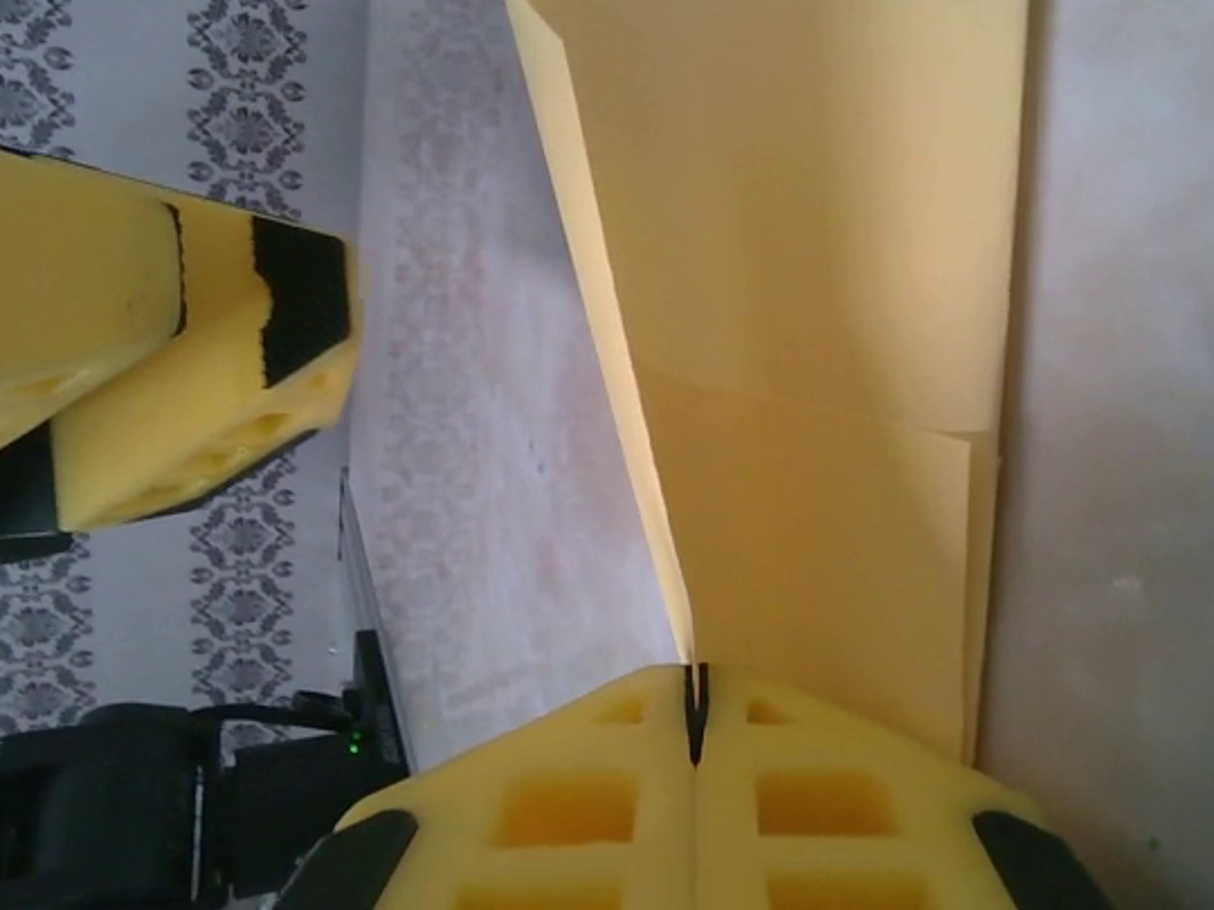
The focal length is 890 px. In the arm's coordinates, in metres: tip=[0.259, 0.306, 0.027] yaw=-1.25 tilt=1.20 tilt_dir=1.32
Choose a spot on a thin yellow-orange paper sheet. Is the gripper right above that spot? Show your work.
Thin yellow-orange paper sheet: pixel (767, 21)
Spot straight below the gripper: (835, 694)
Gap right in the image ≈ 0.012 m, after correcting for the viewing angle (in raw pixels, the point is left of the landing spot)
Gap up in the image ≈ 0.071 m
Image right, in the arm's axes = (cos(yaw), sin(yaw)) = (cos(-1.25), sin(-1.25)) = (0.315, -0.949)
Image up, in the arm's axes = (-sin(yaw), cos(yaw)) = (0.949, 0.315)
Move = gap right * image right + gap up * image up = 0.012 * (0.315, -0.949) + 0.071 * (0.949, 0.315) = (0.071, 0.011) m
Target = tip + move = (0.259, 0.306) + (0.071, 0.011) = (0.330, 0.317) m
Length of the move = sqrt(0.071^2 + 0.011^2) = 0.072 m
Lined up (within 0.02 m)? 0.072 >= 0.02, so no
